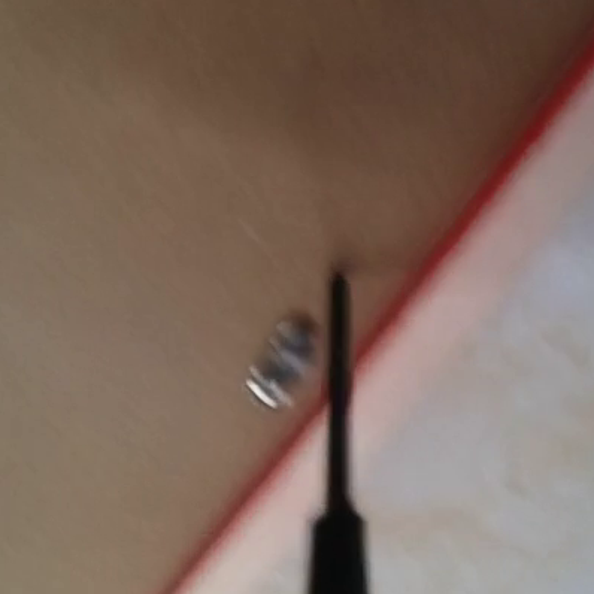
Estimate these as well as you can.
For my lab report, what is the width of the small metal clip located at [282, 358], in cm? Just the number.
1.3
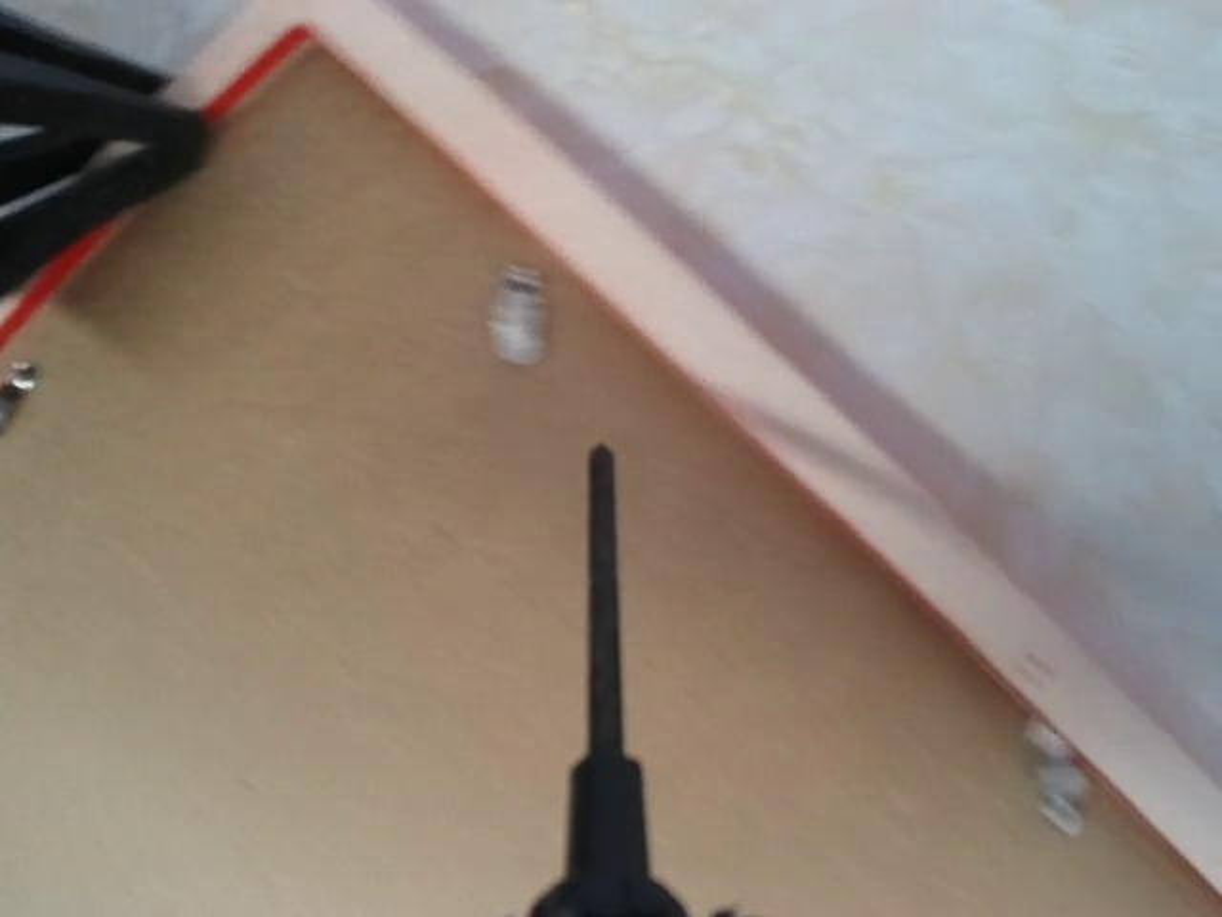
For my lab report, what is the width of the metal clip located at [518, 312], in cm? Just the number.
1.2
